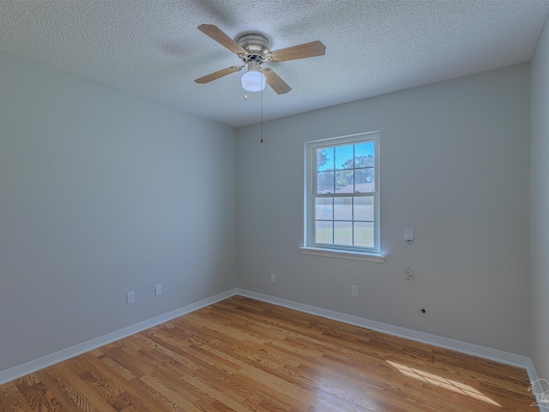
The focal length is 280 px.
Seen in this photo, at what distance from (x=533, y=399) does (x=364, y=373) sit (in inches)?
42.5

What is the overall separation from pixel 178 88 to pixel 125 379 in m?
2.59

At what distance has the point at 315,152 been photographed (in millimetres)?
3579

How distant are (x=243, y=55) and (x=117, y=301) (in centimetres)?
259

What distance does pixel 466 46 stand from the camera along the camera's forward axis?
208 centimetres

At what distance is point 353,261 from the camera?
10.4 ft

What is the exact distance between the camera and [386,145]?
297 cm

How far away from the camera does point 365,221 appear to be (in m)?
3.17

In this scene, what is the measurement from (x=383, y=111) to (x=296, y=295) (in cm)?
240

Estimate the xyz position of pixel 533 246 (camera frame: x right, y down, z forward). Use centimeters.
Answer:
(199, 31, 218)

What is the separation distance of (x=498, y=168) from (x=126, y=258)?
3566 millimetres

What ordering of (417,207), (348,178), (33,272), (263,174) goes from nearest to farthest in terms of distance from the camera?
(33,272) < (417,207) < (348,178) < (263,174)

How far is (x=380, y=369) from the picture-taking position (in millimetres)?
2269

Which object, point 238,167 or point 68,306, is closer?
point 68,306

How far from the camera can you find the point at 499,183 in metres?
2.39

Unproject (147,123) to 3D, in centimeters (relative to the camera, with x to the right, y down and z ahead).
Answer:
(-140, -91, 309)

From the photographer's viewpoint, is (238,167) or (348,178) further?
(238,167)

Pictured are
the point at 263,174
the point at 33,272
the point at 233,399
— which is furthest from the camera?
the point at 263,174

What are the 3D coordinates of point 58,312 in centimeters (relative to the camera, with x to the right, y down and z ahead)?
(-186, 91, 241)

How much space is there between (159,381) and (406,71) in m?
3.23

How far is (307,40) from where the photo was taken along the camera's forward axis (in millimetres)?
2019

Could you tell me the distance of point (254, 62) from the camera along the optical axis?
2.06 meters
